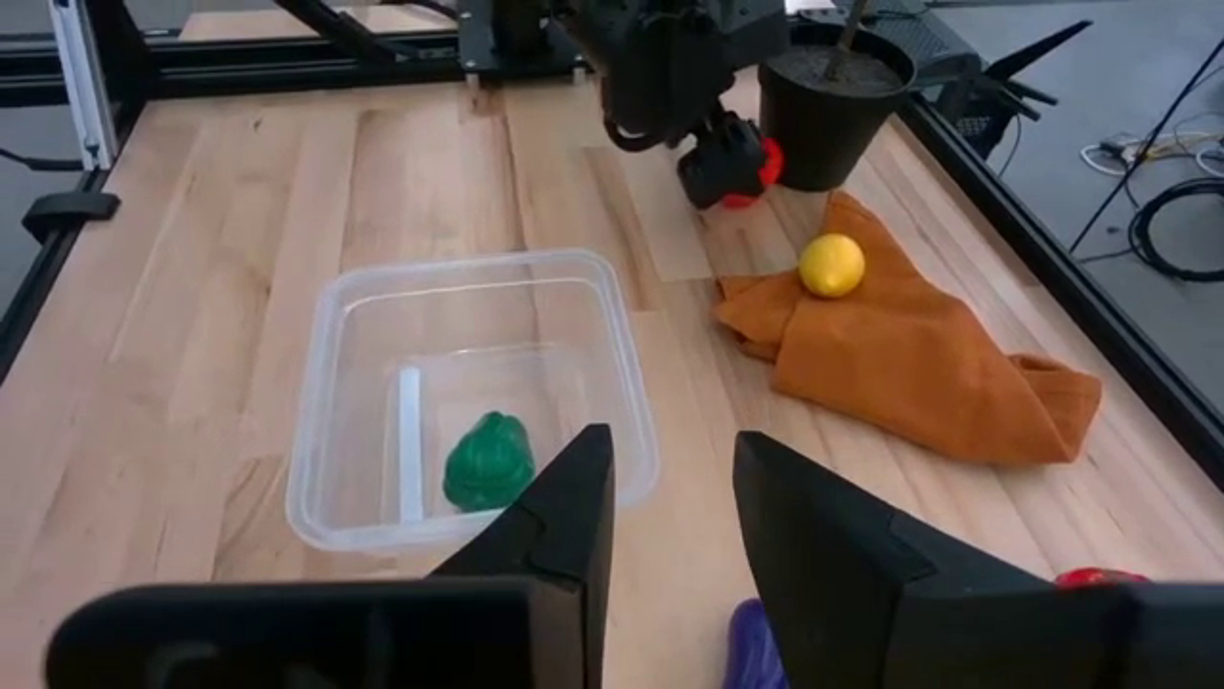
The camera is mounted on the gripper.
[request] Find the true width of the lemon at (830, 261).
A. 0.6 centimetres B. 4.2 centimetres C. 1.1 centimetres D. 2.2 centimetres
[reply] B
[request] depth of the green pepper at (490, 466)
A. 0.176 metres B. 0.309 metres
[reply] B
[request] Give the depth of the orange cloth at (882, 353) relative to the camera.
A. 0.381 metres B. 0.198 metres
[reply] A
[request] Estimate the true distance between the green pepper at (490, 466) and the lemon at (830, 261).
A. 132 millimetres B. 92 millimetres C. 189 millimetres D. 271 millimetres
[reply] D
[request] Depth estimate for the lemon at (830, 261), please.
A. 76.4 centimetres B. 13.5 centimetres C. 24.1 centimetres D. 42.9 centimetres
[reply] D
